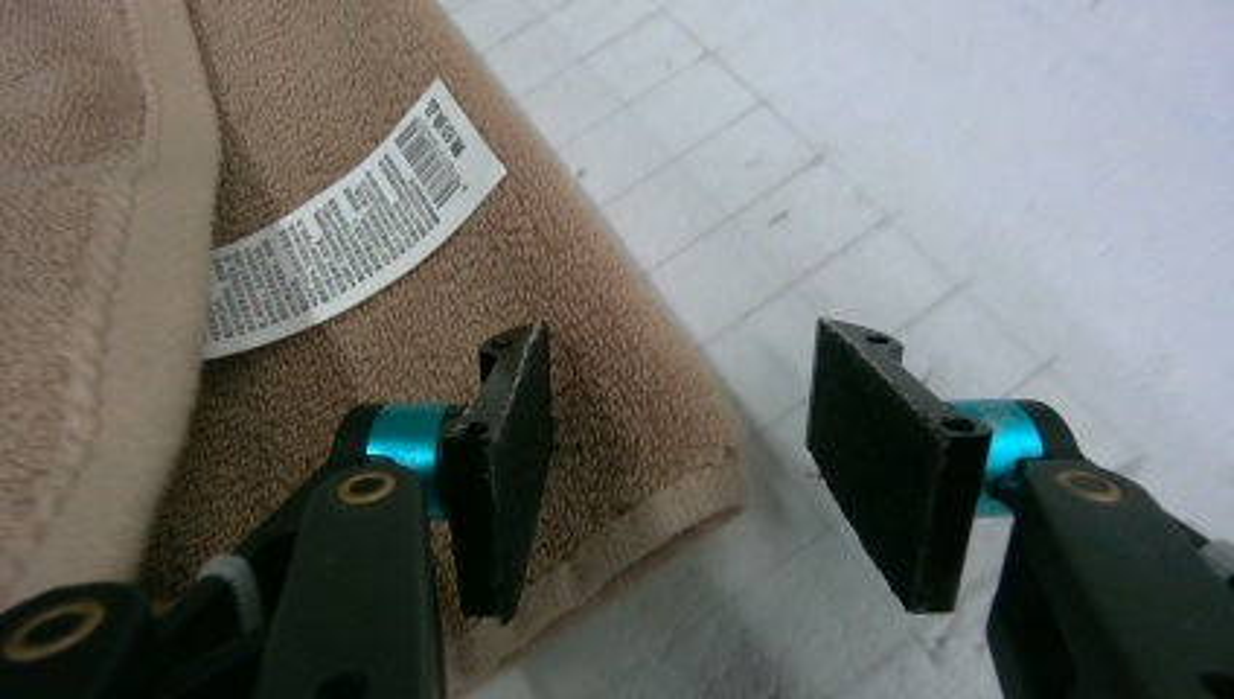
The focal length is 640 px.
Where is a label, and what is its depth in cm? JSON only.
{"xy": [341, 225], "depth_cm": 12.8}
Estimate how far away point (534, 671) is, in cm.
10.3
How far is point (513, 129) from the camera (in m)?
0.123
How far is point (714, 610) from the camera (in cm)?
10.2
